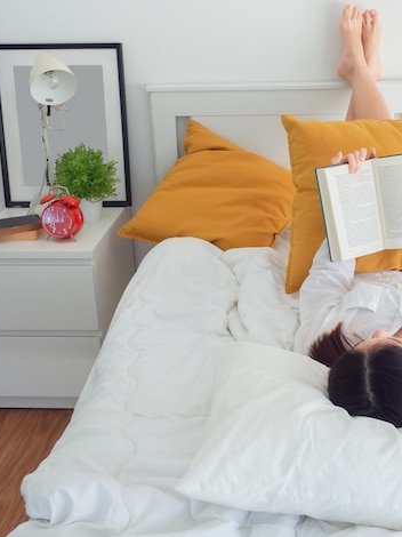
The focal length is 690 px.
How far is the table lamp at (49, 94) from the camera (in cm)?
194.7
